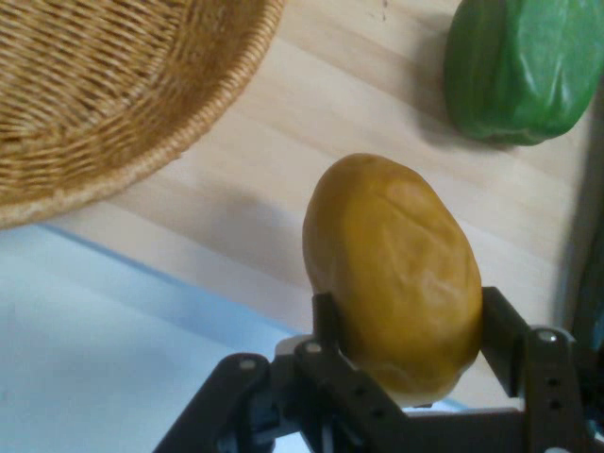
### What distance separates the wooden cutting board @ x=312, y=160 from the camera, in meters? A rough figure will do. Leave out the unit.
0.32

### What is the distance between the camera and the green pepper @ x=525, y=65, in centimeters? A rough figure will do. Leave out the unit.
28

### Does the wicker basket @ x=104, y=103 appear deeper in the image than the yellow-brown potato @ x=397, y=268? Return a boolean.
true

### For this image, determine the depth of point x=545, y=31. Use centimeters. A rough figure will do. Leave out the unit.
28

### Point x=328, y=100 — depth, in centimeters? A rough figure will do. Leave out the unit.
33

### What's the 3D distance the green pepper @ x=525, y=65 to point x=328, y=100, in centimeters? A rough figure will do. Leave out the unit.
10

